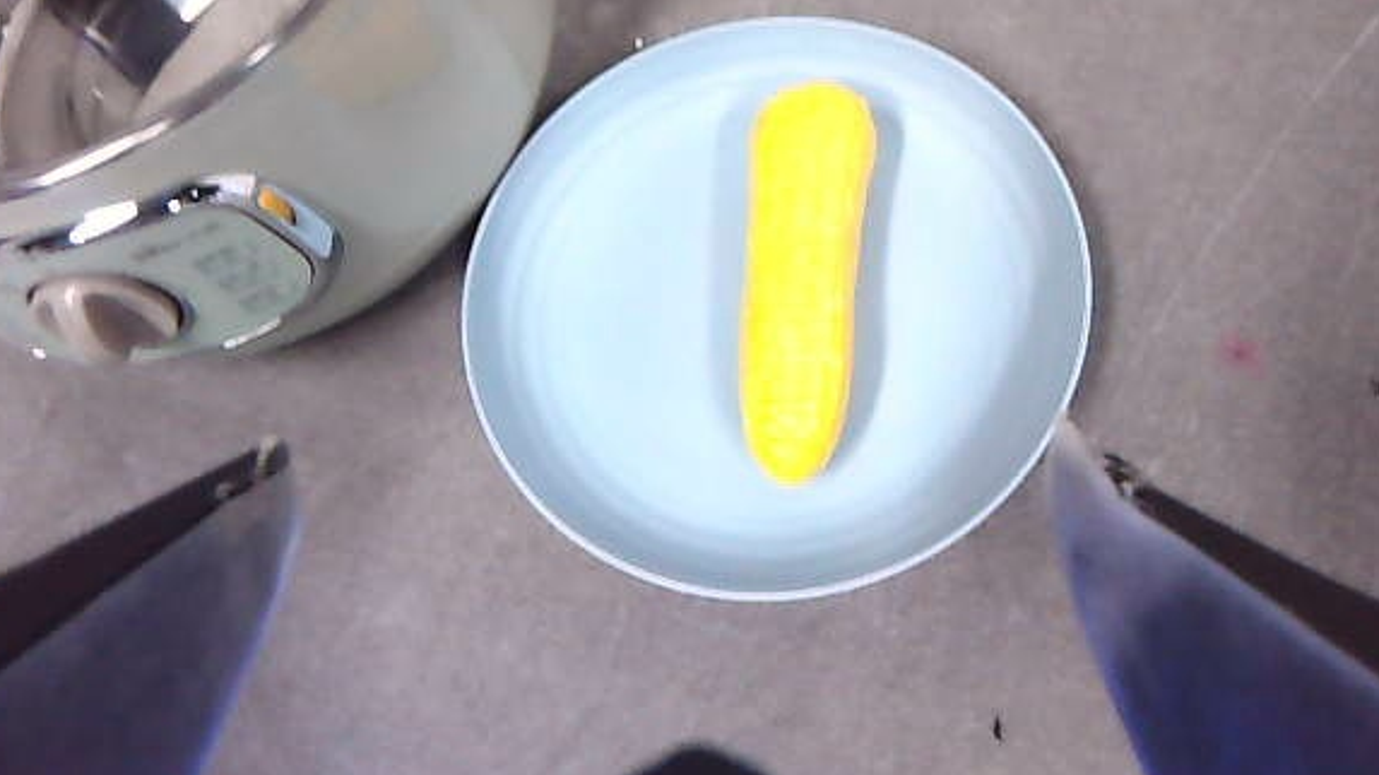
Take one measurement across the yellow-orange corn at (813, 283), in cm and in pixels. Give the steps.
Actual span: about 3.4 cm
Edges: (745, 280), (855, 286)
Apparent span = sqrt((855 - 745)^2 + (286 - 280)^2) = 110 px
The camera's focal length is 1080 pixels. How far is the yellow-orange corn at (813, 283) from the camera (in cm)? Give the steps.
Depth = focal length * actual span / apparent span = 1080 * 3.4 / 110 = 33.4 cm
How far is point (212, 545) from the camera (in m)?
0.089
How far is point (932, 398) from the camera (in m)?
0.339
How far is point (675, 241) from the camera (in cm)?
38.1
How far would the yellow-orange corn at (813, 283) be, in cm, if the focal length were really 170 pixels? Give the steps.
Depth = focal length * actual span / apparent span = 170 * 3.4 / 110 = 5.3 cm
